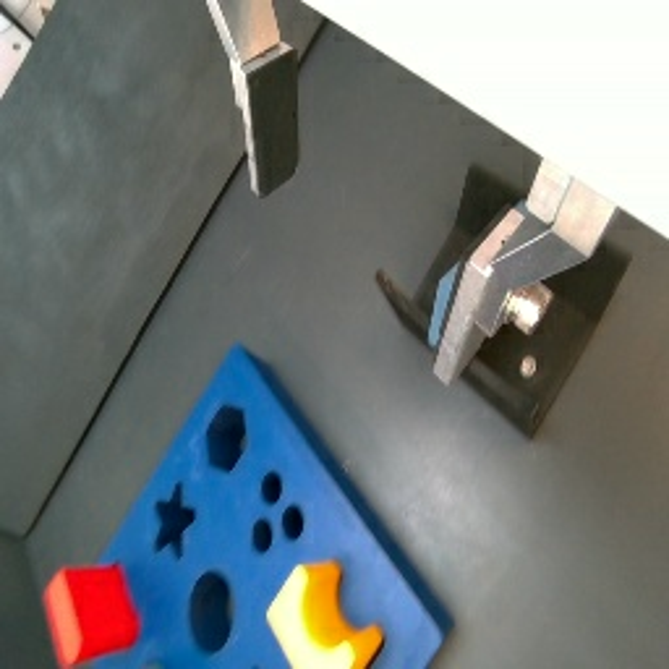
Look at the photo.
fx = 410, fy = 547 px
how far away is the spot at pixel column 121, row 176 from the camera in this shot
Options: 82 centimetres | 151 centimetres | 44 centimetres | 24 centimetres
44 centimetres
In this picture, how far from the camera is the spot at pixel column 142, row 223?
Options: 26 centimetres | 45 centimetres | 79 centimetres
45 centimetres
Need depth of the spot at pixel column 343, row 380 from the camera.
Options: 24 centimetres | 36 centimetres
36 centimetres
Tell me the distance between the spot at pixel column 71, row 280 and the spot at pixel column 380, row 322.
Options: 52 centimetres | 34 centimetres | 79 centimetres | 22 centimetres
34 centimetres
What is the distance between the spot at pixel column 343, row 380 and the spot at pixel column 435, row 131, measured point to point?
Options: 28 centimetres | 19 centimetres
19 centimetres
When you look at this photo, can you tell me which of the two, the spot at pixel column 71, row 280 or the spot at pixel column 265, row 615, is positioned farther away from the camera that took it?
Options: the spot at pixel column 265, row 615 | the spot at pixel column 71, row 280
the spot at pixel column 71, row 280
